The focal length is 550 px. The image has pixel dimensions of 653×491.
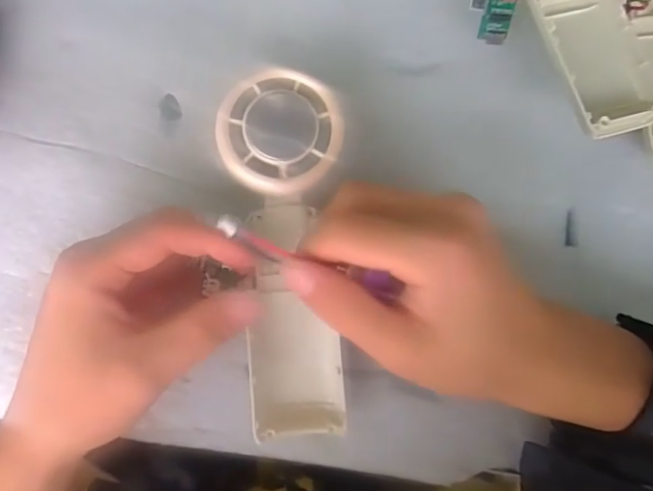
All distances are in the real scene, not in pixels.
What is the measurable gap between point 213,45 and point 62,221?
12.3 cm

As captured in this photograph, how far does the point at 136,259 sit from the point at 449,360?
0.128 meters

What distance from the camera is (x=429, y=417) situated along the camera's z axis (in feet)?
0.932

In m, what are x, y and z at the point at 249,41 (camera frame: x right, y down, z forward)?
(-0.042, -0.111, 0.292)

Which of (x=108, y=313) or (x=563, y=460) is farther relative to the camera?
(x=563, y=460)

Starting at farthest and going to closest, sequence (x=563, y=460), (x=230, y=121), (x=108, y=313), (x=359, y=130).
(x=359, y=130) > (x=563, y=460) > (x=230, y=121) > (x=108, y=313)

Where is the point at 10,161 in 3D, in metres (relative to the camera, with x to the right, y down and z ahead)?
(-0.162, -0.043, 0.269)

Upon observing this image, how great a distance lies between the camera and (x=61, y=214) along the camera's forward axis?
275mm

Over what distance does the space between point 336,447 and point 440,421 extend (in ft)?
0.175

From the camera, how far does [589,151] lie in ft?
1.001

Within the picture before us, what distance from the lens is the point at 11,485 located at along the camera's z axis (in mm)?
221

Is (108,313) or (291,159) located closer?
(108,313)

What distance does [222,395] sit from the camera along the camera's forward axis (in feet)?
0.905

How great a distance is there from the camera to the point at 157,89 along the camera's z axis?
11.30 inches

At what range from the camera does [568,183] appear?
30.4 centimetres

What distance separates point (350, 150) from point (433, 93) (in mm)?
57

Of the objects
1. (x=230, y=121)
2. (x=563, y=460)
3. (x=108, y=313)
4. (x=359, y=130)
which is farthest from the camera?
(x=359, y=130)

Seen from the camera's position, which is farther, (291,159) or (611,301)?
(611,301)

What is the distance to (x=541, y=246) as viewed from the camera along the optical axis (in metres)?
0.300

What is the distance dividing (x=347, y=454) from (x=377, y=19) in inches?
8.89

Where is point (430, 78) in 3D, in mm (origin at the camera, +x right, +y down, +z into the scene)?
(56, -92, 303)

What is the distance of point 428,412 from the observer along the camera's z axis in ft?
0.933

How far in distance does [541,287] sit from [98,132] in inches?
9.54
